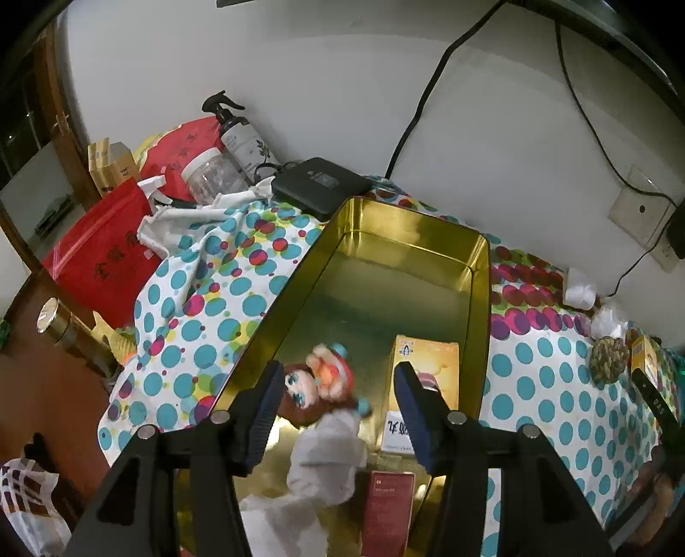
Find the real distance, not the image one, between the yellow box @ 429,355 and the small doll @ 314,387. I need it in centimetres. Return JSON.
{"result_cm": 8.3}
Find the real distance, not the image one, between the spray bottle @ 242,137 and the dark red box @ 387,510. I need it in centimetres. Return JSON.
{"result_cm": 46.7}
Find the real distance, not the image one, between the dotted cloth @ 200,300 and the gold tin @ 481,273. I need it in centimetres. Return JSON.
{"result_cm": 28.4}
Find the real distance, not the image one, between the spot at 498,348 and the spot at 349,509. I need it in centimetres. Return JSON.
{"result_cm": 19.3}
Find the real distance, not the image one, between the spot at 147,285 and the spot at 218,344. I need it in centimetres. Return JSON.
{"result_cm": 14.3}
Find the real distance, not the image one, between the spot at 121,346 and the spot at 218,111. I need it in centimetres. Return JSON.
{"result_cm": 41.6}
